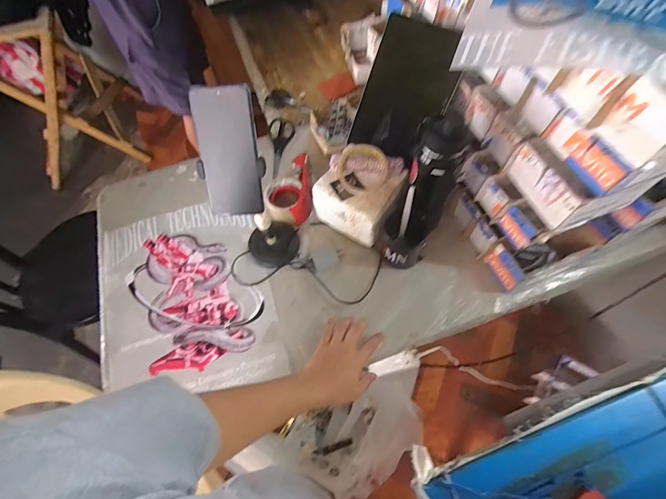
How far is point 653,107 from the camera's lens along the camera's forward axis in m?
0.36

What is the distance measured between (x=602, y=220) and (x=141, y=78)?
1495mm

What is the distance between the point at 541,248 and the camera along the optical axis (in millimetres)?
687

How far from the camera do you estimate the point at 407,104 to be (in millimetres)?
730

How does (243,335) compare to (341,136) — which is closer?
(243,335)

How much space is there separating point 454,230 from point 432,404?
813mm

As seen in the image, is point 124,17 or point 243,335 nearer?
point 243,335

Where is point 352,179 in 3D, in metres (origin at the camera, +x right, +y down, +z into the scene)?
(0.038, -0.136, 0.685)

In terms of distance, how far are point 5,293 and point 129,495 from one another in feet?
3.92

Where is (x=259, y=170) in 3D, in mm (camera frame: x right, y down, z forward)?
(-99, -108, 480)

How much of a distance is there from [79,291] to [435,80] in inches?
50.49

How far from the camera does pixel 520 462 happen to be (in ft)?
1.30

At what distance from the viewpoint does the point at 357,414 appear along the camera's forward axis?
0.94 m

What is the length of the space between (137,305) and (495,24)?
2.525ft

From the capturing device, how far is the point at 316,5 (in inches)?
51.83

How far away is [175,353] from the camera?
66.6cm

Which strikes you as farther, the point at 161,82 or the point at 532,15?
the point at 161,82

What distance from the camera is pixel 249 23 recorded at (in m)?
1.27

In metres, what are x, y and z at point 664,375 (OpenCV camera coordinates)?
(0.401, 0.153, 0.429)

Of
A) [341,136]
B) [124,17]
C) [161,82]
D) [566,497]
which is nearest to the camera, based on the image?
[566,497]

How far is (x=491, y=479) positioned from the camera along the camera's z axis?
15.29 inches

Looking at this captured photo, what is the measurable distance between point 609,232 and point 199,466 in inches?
29.69

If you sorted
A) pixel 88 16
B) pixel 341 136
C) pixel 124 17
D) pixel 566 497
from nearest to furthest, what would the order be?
pixel 566 497, pixel 341 136, pixel 124 17, pixel 88 16
